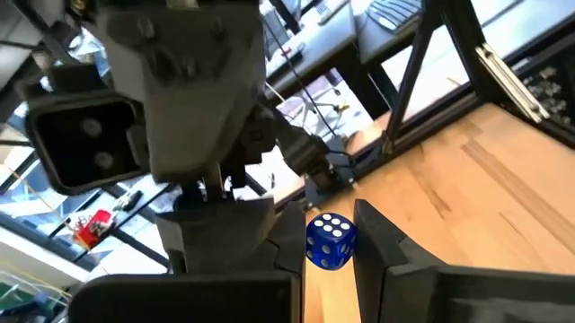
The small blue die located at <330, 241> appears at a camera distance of 8.8 centimeters.
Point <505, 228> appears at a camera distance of 39.2 centimeters.
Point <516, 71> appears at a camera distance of 55.6 centimeters.
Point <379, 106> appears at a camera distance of 114.8 centimeters.
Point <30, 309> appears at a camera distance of 378.6 centimeters.
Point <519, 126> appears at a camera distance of 48.9 centimeters.
